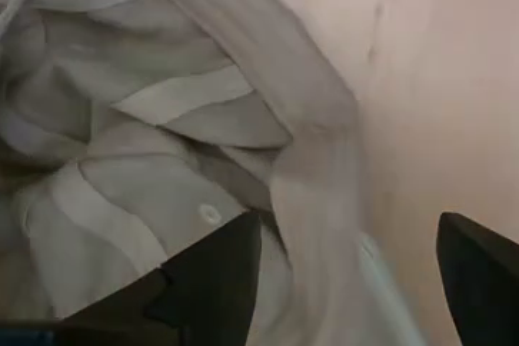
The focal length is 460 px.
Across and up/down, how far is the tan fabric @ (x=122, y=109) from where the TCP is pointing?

Move 8.3cm left and 1.1cm up to align with the tan fabric.

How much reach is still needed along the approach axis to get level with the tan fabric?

That'd be 7.8cm.

